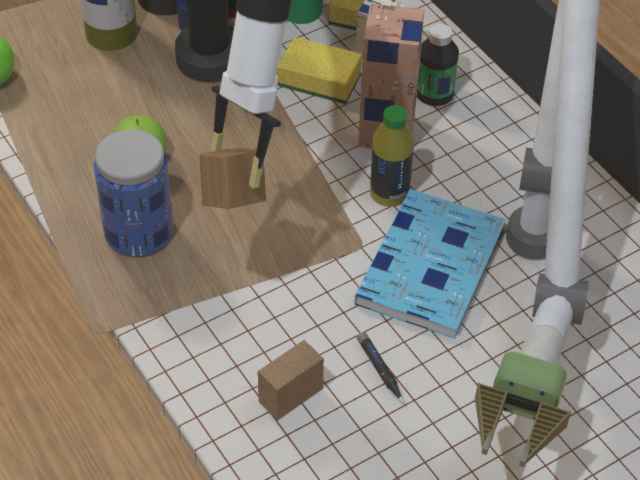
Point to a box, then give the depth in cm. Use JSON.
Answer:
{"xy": [389, 66], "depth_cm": 187.0}

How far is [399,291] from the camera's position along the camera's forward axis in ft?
5.92

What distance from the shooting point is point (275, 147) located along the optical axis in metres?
1.99

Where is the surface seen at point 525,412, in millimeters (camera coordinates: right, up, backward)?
(224, -188, -1593)

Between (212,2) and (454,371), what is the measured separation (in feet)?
2.01

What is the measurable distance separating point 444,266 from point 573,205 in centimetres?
21.9

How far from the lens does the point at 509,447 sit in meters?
1.68

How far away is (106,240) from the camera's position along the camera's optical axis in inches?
73.35

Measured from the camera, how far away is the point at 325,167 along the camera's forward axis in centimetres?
196.5

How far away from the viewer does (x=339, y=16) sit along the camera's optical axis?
2.13 metres

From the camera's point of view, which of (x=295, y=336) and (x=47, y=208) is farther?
(x=47, y=208)

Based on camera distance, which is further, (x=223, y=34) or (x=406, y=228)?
(x=223, y=34)

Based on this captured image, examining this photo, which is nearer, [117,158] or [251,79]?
[251,79]

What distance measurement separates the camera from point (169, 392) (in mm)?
1726

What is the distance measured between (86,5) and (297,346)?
2.139ft

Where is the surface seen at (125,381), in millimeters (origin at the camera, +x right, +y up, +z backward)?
(-375, -273, -2826)

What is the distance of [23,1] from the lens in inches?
139.39

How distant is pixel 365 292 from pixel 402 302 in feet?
0.16
